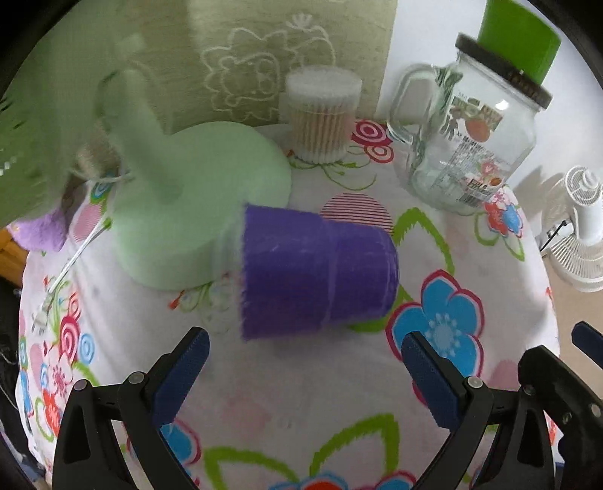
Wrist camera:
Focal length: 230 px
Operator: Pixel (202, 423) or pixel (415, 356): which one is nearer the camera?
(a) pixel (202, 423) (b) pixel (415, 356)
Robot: b
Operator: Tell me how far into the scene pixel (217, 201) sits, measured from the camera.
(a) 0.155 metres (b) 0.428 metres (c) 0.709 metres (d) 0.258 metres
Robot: a
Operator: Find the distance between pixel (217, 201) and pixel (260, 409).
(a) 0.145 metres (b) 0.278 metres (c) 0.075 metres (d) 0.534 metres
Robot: a
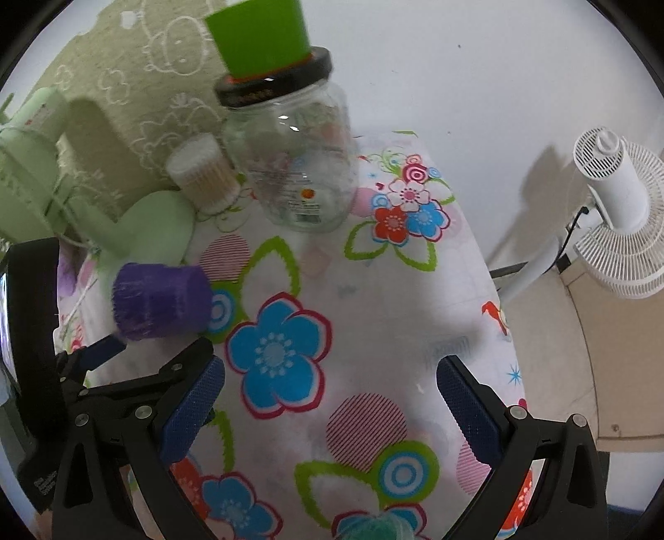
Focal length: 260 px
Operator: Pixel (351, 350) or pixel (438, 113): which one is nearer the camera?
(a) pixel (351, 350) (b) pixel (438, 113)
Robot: a
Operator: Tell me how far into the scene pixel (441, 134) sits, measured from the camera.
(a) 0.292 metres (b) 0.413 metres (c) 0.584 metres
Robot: a
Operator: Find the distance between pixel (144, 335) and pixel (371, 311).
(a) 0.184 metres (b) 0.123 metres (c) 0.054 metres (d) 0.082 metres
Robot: a
